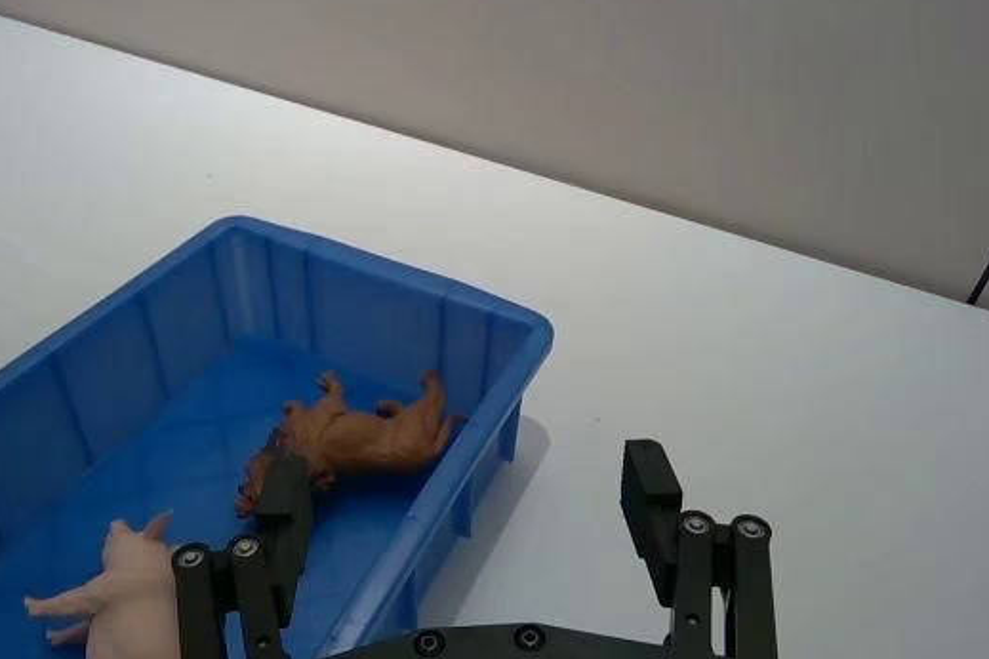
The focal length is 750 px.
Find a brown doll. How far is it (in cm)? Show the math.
Pixel: (343, 440)
Edges: (262, 449), (442, 403)
Apparent span = sqrt((442 - 262)^2 + (449 - 403)^2) = 186 px
Physical span ≈ 8.1 cm
Depth = focal length * physical span / apparent span = 750 * 8.1 / 186 = 32.7 cm
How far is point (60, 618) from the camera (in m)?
0.28
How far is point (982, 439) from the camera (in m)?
0.37
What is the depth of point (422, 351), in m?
0.36
